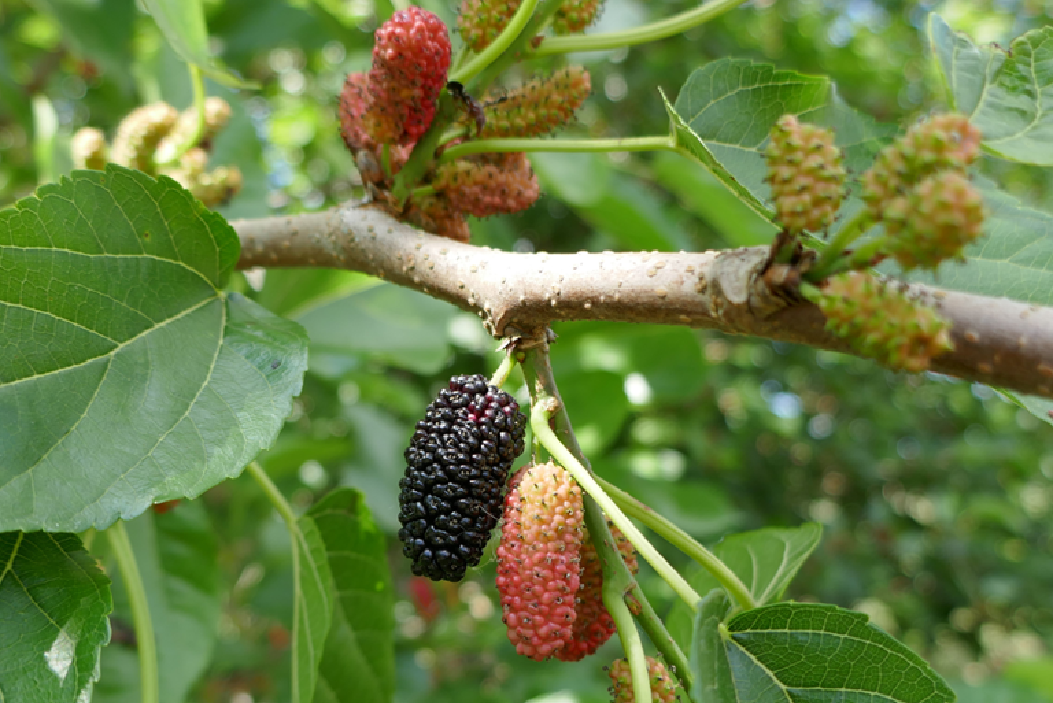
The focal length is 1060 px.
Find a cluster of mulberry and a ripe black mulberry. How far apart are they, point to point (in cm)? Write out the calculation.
Cluster of mulberry: pixel (410, 115), depth ≈ 13.9 cm
Ripe black mulberry: pixel (457, 477), depth ≈ 11.9 cm
Offset across the image ≈ 4.5 cm
Depth offset = 13.9 − 11.9 = 2.0 cm
Distance = √(offset across the image² + depth offset²) = √(4.5² + 2.0²) = 4.9 cm
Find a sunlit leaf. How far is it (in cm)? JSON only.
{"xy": [753, 566], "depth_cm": 15.6}
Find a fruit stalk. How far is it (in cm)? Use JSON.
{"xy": [584, 474], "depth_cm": 11.6}
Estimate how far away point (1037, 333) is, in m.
0.094
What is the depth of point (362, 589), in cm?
16.4
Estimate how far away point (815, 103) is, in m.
0.139
